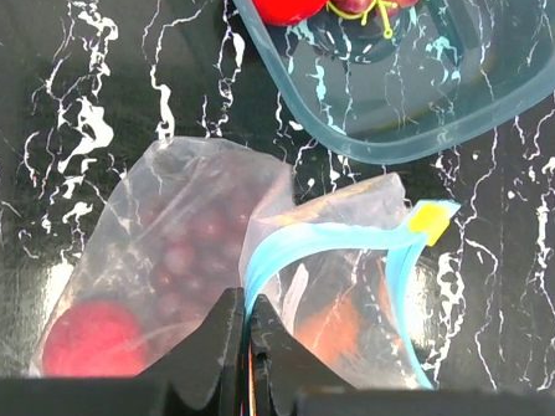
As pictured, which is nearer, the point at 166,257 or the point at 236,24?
the point at 166,257

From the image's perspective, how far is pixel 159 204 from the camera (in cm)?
36.3

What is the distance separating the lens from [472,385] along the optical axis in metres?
0.421

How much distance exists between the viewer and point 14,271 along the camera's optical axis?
0.337 meters

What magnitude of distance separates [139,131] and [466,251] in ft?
0.965

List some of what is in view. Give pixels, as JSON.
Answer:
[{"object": "orange", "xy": [333, 328]}, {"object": "teal zipper", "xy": [283, 258]}]

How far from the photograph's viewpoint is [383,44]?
428 mm

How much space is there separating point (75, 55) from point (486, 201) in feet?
1.192

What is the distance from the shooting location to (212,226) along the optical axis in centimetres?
35.2

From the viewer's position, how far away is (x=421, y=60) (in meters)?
0.436

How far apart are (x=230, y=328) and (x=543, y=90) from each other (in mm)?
346

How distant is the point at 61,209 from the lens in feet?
1.147

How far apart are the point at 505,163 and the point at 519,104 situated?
102 millimetres

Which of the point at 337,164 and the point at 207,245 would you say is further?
the point at 337,164

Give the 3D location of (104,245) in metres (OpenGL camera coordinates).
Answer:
(-0.129, -0.028, -0.355)

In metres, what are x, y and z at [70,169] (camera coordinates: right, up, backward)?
(-0.154, 0.029, -0.354)

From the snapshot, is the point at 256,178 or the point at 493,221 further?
the point at 493,221

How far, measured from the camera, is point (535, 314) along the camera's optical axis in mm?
443
